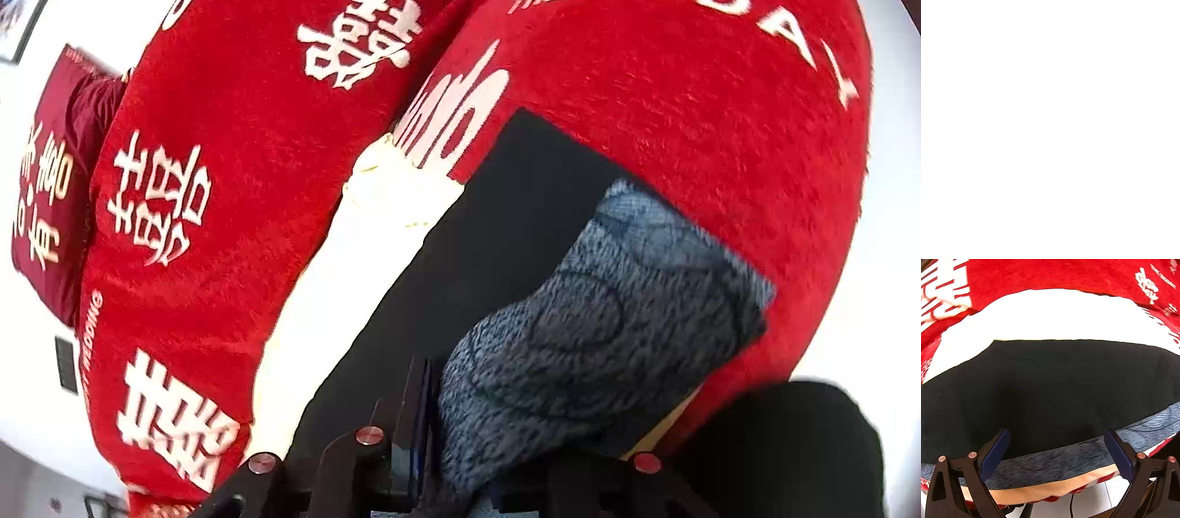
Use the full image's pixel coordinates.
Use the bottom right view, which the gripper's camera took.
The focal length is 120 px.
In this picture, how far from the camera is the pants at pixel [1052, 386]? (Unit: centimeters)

around 16.0cm

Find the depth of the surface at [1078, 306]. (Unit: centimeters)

around 29.2cm

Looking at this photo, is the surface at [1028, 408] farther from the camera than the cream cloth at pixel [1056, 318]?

no

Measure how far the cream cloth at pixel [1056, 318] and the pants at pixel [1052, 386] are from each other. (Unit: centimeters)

around 19.9cm

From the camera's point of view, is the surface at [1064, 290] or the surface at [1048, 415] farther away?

the surface at [1064, 290]

